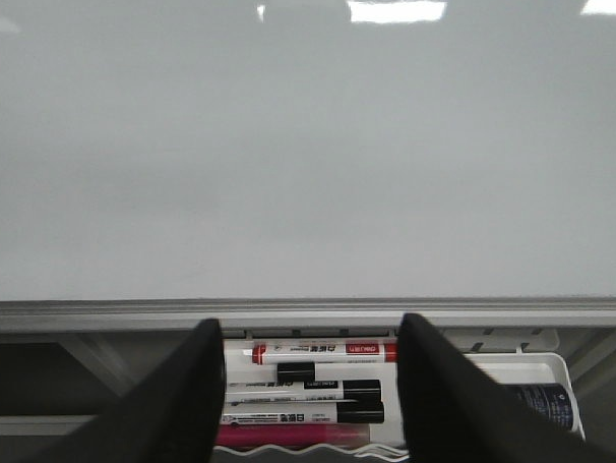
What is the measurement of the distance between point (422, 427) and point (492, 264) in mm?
202

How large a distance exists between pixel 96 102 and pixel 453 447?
230 millimetres

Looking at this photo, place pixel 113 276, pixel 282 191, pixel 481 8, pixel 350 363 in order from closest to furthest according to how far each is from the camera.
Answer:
pixel 481 8, pixel 282 191, pixel 113 276, pixel 350 363

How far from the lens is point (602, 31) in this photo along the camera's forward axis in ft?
0.75

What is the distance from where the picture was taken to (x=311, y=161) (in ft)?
0.84

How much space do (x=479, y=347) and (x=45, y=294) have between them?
34.9 cm

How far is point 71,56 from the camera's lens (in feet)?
0.77

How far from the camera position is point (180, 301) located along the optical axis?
296 mm

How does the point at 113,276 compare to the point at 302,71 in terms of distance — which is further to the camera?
the point at 113,276

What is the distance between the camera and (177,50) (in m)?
0.23

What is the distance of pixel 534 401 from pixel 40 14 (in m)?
0.44

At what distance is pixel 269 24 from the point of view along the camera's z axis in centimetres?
22.8

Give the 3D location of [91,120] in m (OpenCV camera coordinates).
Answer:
(-0.108, -0.055, 0.250)

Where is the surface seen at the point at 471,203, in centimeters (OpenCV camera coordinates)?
(8.7, -1.5, 26.6)

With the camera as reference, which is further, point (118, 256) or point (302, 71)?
point (118, 256)

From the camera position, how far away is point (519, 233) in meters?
0.27

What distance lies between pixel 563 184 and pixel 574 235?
3.2 cm

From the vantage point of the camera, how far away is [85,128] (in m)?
0.25

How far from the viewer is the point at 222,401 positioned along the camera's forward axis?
0.11m

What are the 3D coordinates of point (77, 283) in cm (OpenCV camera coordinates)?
(-13.3, 3.0, 29.2)

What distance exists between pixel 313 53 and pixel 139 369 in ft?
1.21

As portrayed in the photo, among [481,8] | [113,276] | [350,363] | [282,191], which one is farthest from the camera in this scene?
[350,363]

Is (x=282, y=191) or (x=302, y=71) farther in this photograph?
(x=282, y=191)
